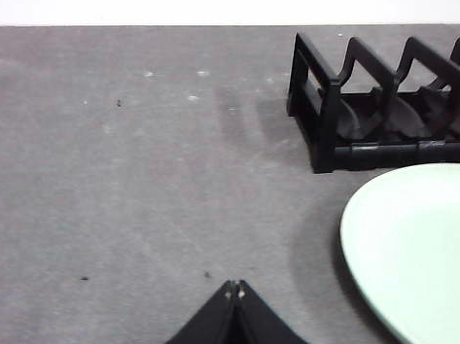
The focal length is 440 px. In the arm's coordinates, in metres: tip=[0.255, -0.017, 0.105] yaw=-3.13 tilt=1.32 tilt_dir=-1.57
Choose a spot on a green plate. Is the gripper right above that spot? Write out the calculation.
Green plate: pixel (452, 263)
Spot straight below the gripper: below the image
Offset right in the image ~ 0.143 m
Offset up in the image ~ 0.117 m
Image right, in the arm's axes = (cos(yaw), sin(yaw)) = (cos(-3.13), sin(-3.13)) = (-1.000, -0.012)
Image up, in the arm's axes = (-sin(yaw), cos(yaw)) = (0.012, -1.000)
Move = offset right * image right + offset up * image up = 0.143 * (-1.000, -0.012) + 0.117 * (0.012, -1.000) = (-0.142, -0.119) m
New position = tip + move = (0.255, -0.017) + (-0.142, -0.119) = (0.113, -0.136) m
Distance to move = sqrt((-0.142)**2 + (-0.119)**2) = 0.185 m
Lined up (within 0.02 m)? 0.185 >= 0.02, so no
